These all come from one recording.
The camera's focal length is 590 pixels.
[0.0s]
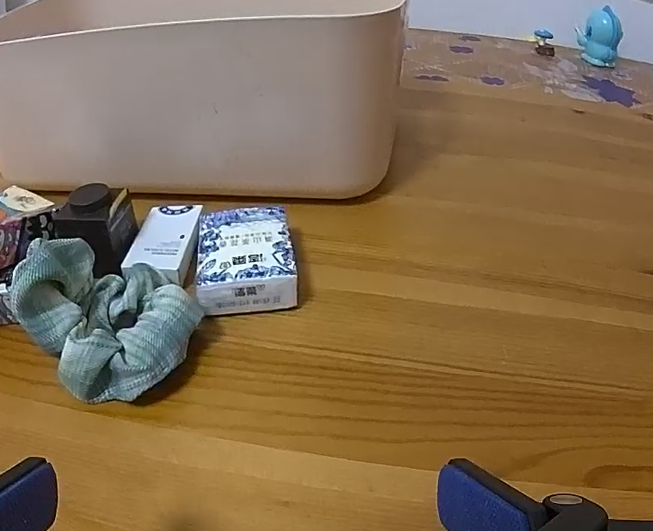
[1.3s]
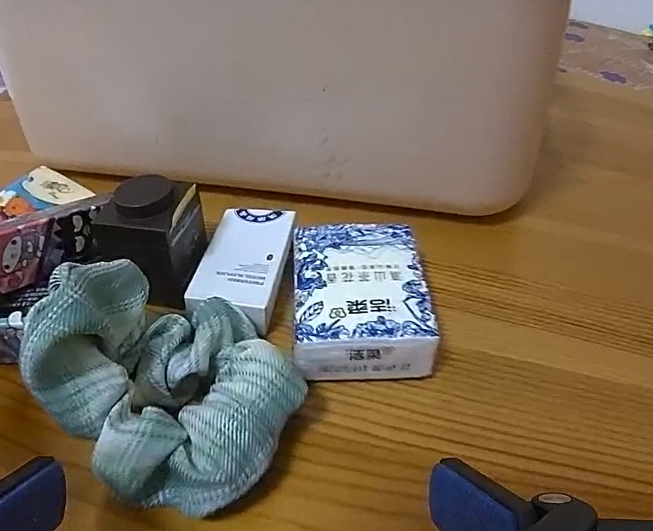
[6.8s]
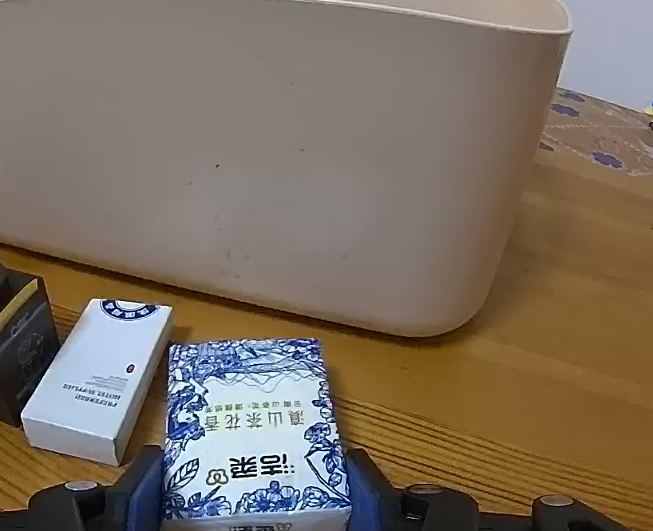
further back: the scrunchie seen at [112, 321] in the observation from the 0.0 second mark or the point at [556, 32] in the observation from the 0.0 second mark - The point at [556, 32] in the observation from the 0.0 second mark
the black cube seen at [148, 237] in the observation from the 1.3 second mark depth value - 21 cm
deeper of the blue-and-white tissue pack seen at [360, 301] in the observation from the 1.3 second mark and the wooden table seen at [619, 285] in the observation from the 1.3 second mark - The wooden table
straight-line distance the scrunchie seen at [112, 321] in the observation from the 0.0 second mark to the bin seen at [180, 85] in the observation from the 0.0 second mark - 14 cm
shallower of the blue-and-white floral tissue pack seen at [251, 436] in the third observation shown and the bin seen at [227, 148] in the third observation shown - The blue-and-white floral tissue pack
